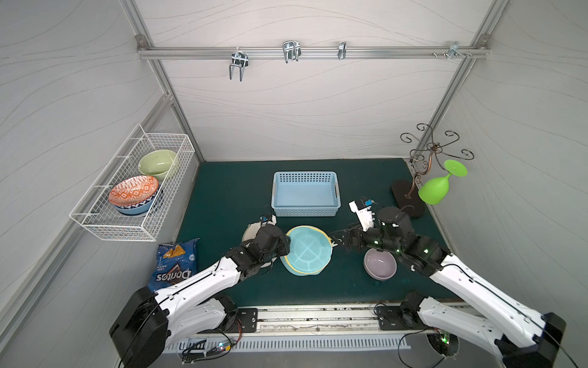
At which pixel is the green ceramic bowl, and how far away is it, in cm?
(157, 163), 74.9 cm
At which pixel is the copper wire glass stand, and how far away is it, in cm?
(418, 157), 123.4 cm
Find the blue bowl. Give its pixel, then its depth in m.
(142, 210), 0.585 m
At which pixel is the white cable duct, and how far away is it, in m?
(240, 343), 0.714 m
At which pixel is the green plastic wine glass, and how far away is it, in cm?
(433, 190), 81.6 cm
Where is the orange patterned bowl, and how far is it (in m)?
(148, 185), 0.661 m
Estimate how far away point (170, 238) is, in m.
0.971
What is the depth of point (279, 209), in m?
0.959
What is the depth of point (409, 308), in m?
0.655
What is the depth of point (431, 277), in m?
0.517
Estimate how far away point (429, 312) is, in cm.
61.5
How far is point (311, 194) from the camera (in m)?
1.098
